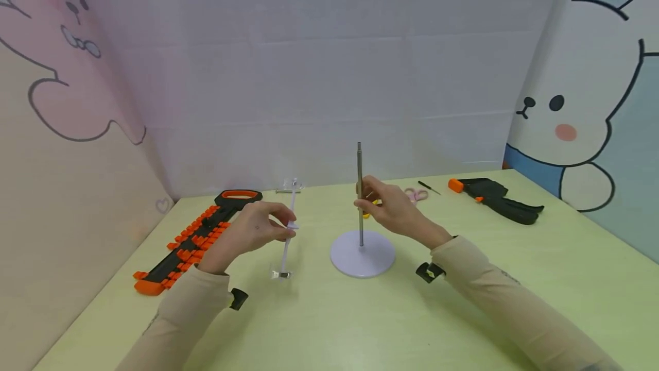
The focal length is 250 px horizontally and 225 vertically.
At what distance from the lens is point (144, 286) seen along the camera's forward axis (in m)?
0.445

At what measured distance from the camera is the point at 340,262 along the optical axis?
0.470 metres

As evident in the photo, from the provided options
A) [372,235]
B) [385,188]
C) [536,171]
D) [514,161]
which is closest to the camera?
[385,188]

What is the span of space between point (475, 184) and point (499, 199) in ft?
0.234

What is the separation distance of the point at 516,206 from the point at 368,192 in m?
0.389

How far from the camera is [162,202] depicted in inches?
25.66

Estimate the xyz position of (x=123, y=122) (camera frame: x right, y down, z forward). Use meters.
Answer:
(-0.493, -0.165, 0.584)

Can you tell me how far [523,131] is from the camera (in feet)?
2.170

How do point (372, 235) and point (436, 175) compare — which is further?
point (436, 175)

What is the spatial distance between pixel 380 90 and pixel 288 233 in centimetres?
42.5

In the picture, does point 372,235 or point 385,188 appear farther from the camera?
point 372,235

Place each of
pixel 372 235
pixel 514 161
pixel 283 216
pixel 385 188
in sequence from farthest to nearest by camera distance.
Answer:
pixel 514 161
pixel 372 235
pixel 283 216
pixel 385 188

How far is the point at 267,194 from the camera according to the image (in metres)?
0.698

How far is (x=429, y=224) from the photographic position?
35.2 cm

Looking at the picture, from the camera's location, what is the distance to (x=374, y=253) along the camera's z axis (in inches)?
18.60

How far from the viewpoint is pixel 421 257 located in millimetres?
458

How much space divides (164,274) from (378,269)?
0.404m

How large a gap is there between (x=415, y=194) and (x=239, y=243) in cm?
46.8

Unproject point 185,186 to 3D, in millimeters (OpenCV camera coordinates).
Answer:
(-407, 4, 688)

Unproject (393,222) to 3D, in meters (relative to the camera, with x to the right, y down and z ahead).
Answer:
(0.091, 0.060, 0.359)

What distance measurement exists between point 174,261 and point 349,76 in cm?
57.2

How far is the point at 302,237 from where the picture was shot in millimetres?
544

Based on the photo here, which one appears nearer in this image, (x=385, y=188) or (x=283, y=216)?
(x=385, y=188)
